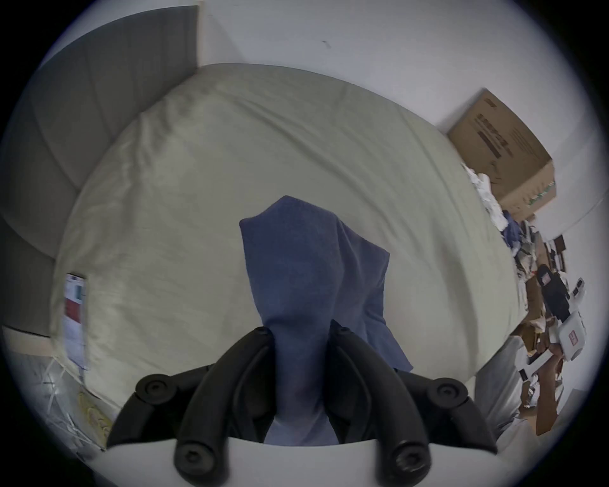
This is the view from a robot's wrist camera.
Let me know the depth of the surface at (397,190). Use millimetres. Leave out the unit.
345

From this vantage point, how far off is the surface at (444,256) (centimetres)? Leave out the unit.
31

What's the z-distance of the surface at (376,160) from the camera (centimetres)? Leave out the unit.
37

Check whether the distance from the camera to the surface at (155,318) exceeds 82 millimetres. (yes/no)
yes

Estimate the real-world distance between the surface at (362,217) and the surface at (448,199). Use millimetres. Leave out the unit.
358

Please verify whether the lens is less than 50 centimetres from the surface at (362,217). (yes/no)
yes

